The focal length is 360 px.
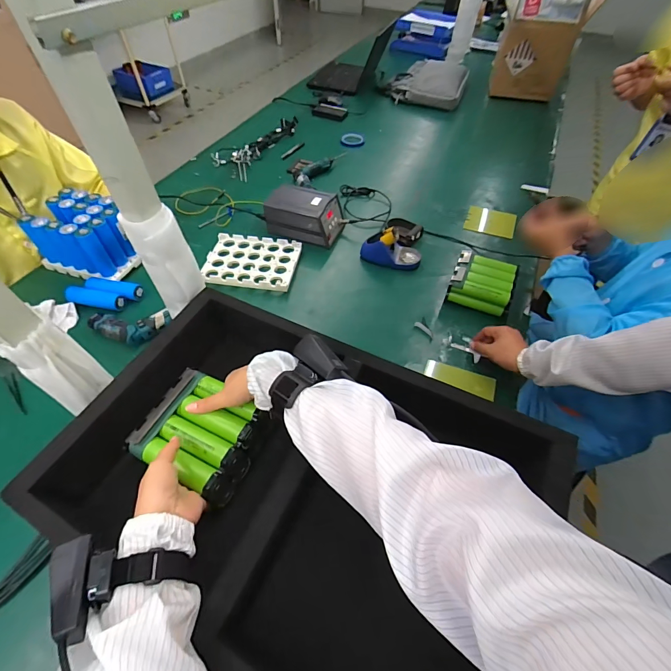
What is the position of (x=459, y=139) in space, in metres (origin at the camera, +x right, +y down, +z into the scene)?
(0.597, -0.946, 1.726)

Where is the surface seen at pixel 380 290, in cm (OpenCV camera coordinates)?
(11.5, -11.3, 90.8)

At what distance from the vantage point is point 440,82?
4.858 ft

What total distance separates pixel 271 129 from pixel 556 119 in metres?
1.024

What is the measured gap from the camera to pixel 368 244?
91.4 cm

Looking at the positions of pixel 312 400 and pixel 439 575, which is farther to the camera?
pixel 312 400

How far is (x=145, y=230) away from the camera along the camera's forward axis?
485 millimetres

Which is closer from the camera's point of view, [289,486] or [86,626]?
[86,626]

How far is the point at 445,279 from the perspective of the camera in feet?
2.930

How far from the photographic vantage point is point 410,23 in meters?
1.768

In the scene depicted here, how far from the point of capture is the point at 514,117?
58.05 inches

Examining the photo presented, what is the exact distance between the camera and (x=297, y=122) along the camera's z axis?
137.7cm

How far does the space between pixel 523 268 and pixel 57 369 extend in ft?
3.188

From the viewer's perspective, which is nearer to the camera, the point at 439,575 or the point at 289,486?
the point at 439,575

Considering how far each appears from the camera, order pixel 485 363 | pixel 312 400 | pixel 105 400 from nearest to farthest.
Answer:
1. pixel 312 400
2. pixel 105 400
3. pixel 485 363

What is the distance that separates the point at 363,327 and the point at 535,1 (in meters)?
1.346

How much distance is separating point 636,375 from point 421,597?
465 mm

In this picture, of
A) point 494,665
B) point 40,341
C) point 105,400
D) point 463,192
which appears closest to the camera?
point 494,665

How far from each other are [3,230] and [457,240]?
1.229 m

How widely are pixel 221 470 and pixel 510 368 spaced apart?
52.1 centimetres

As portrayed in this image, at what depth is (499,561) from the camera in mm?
221

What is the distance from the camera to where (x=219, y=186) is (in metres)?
1.165

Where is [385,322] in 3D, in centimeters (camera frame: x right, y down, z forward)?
(11.6, -3.1, 83.6)
